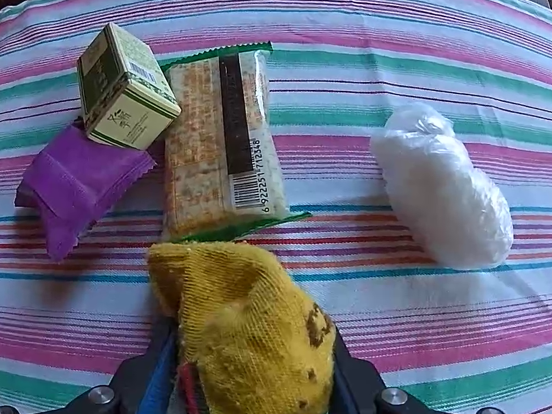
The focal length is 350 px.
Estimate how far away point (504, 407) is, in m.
0.106
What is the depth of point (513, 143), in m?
0.153
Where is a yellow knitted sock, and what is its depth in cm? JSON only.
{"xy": [249, 351], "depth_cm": 8.2}
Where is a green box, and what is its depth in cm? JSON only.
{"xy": [124, 96], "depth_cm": 11.9}
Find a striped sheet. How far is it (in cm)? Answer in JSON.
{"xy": [424, 29], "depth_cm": 18.8}
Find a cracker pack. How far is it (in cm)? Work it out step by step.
Position in the image: (223, 142)
Edge pixels: (166, 148), (272, 136)
Size in the image = √((272 - 166)² + (148 - 136)²) = 107 px
Real size ≈ 4.4 cm
Distance = focal length × real size / size in the image = 350 × 4.4 / 107 = 14.4 cm
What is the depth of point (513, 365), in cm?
11.2
